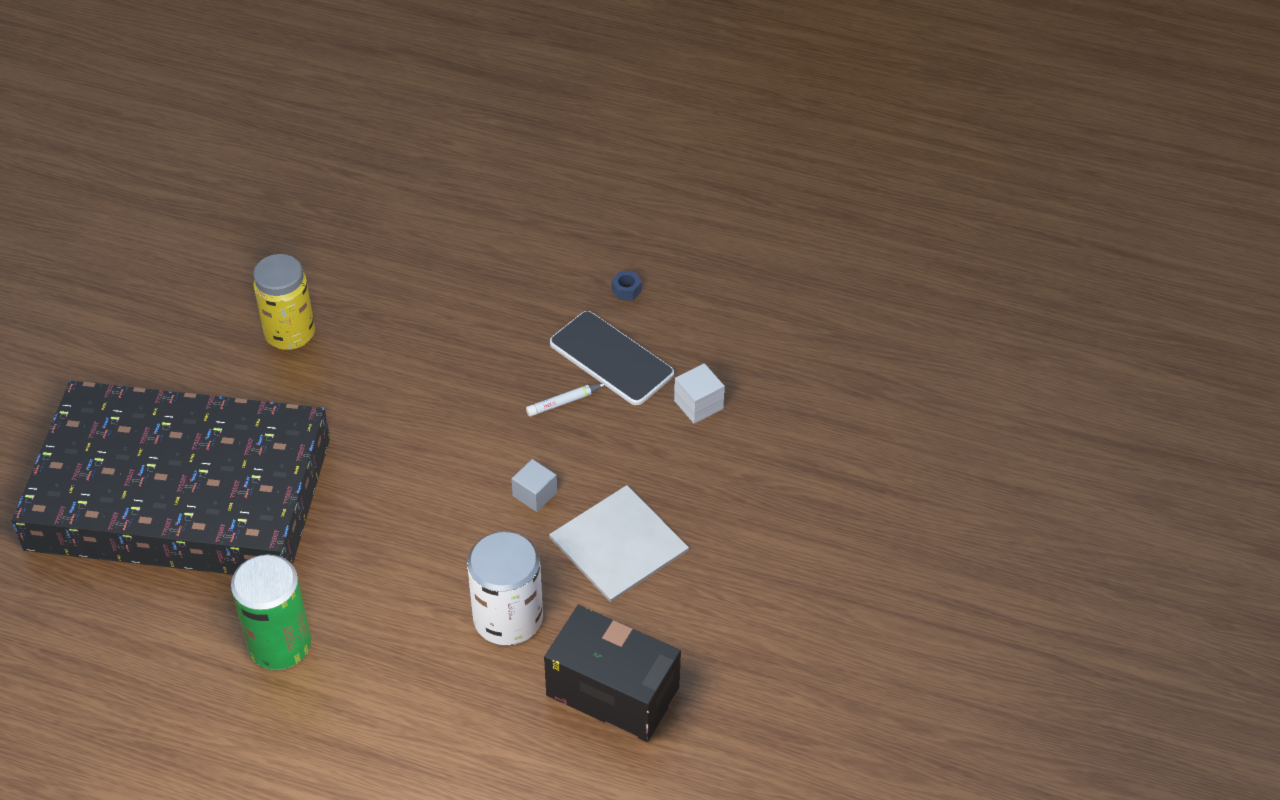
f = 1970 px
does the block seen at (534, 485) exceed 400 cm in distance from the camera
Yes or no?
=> no
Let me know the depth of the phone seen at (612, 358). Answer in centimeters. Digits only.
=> 231
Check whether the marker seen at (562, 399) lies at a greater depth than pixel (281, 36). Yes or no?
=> no
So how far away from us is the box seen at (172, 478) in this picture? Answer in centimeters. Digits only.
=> 213
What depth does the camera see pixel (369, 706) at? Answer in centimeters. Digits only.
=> 202
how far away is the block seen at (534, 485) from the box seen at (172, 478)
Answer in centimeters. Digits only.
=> 39
